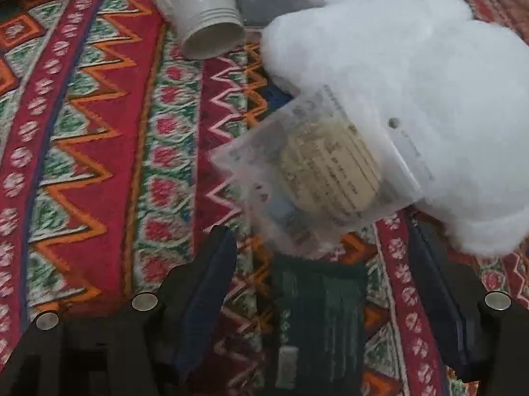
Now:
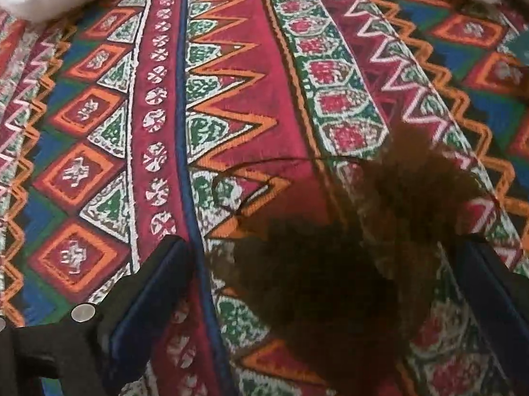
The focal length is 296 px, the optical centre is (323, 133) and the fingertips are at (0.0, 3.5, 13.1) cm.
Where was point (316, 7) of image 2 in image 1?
[191, 105]
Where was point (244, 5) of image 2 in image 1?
[131, 72]
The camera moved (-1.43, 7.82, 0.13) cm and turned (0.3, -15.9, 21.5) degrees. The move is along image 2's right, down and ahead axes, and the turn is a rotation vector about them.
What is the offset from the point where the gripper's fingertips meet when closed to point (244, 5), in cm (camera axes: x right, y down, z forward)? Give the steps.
In image 1: (131, 72)
Lens distortion: too large to triangulate
Depth ≈ 16.5 cm
Right of the camera ≈ -4.8 cm
Down from the camera ≈ -7.9 cm
Offset = (right, down, depth) - fingertips = (-4.8, -7.9, 16.5) - (0.0, 3.5, 13.1) = (-4.8, -11.4, 3.4) cm
Would closing now pinch that exact spot? no
